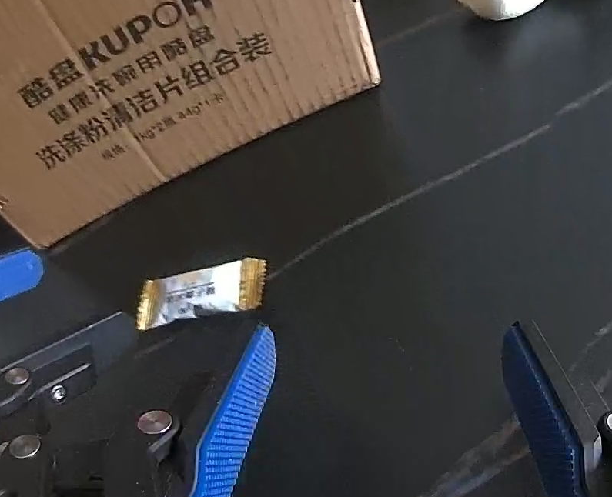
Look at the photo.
lens-to-spot at pixel (26, 25) distance ... 0.166 m
d(the spot at pixel (492, 398), the spot at pixel (522, 172)) ... 0.095 m
depth to the spot at pixel (522, 172) ... 0.178 m
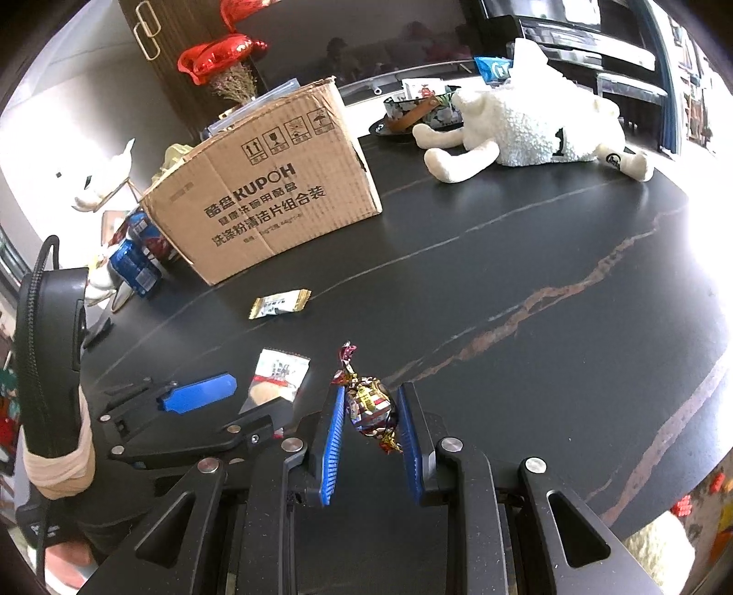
lens-to-spot at pixel (354, 216) distance ... 0.283 m
d(the spot at pixel (375, 165), the spot at pixel (222, 102)) ... 1.593 m
depth to the spot at pixel (222, 102) ... 1.157 m
